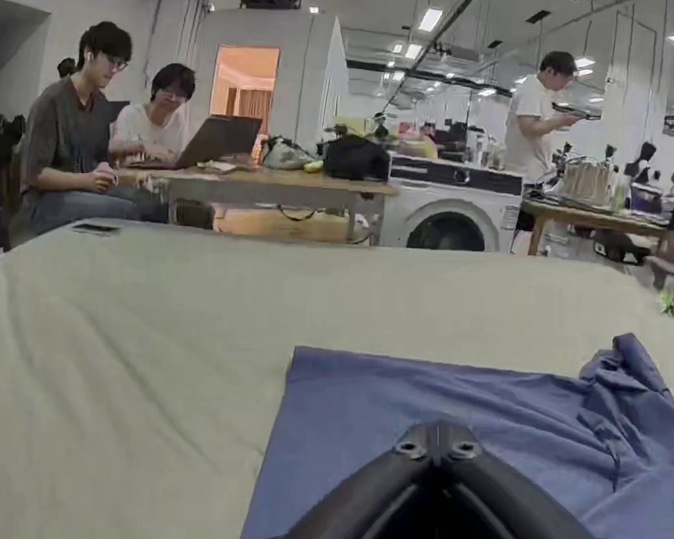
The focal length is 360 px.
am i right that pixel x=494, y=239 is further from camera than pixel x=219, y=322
Yes
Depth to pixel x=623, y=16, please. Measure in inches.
163.3 inches or so.
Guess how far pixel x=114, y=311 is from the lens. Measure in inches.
Pixel x=114, y=311 sits about 22.5 inches away.
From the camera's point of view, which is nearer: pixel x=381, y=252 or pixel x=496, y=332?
Going with pixel x=496, y=332.
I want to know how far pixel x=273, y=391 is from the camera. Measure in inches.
17.2 inches, roughly.
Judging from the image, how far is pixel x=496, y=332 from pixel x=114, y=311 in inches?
That's roughly 26.8 inches.
